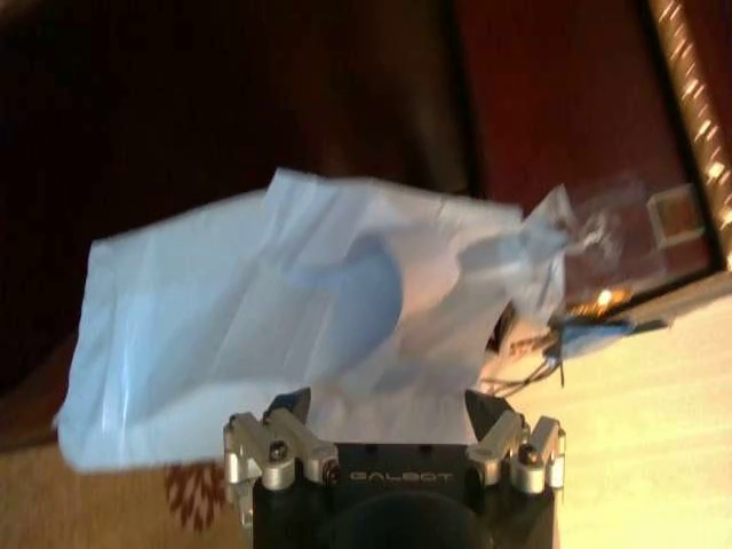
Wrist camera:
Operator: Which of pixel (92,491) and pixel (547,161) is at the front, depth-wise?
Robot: Pixel (547,161)
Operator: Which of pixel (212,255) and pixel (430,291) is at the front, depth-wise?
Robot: Pixel (430,291)
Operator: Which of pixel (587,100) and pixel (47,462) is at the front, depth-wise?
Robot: Pixel (587,100)
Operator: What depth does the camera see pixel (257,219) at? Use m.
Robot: 0.283 meters
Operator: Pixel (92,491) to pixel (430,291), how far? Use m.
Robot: 0.628 meters
